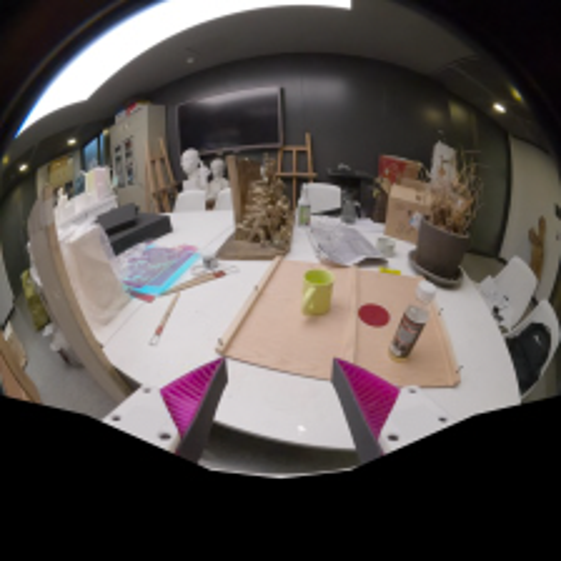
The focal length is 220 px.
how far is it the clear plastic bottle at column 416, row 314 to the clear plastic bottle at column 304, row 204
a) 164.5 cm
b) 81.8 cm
b
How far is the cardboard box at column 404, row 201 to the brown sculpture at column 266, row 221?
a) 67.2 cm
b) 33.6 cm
a
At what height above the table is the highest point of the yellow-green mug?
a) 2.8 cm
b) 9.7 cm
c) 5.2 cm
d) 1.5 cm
b
